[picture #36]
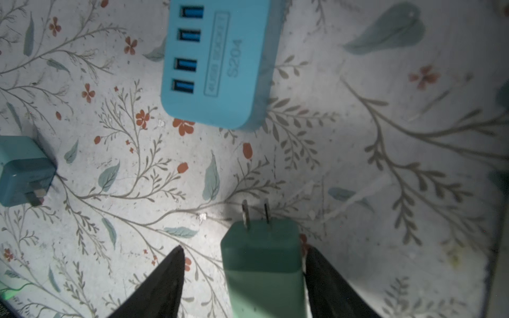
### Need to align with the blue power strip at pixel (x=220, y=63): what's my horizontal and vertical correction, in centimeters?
Left 1.0 centimetres, then up 8.6 centimetres.

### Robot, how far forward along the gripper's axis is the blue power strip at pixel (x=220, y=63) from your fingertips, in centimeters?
Approx. 2.8 centimetres.

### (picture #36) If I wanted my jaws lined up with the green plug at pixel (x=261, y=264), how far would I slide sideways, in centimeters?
Right 0.9 centimetres.

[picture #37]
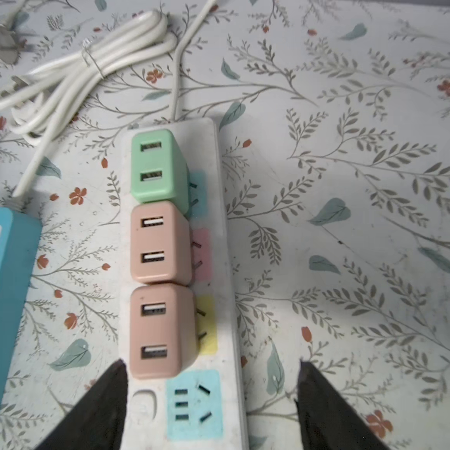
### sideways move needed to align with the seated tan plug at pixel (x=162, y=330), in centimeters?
Left 2.2 centimetres.

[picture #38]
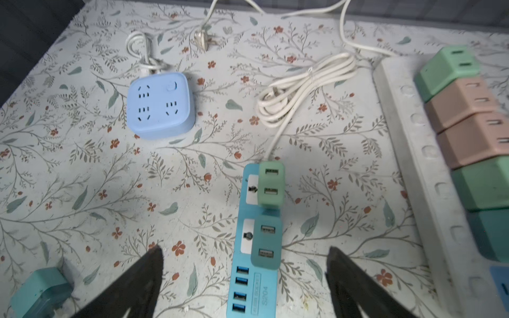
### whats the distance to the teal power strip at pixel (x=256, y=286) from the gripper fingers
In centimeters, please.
Approx. 11.8 centimetres.

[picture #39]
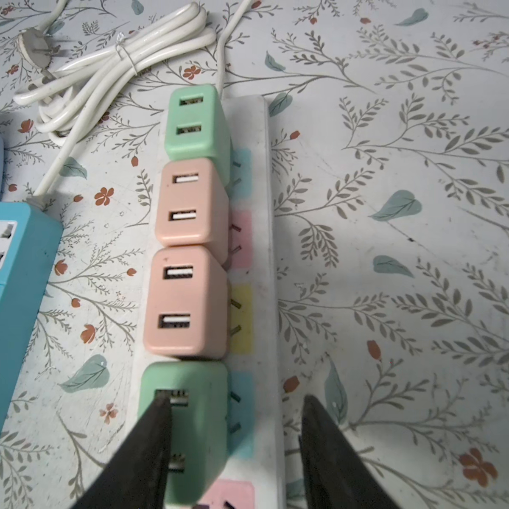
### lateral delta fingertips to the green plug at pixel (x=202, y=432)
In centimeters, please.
Left 1.1 centimetres.

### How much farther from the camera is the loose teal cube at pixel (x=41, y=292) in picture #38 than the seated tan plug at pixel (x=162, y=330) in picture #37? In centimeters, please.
8.2 centimetres.

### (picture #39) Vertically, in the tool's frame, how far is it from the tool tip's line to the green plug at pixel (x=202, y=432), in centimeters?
Down 0.7 centimetres.

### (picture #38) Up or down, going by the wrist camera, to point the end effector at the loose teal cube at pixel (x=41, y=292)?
Down.

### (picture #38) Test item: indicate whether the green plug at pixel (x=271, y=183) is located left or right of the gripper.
Right.

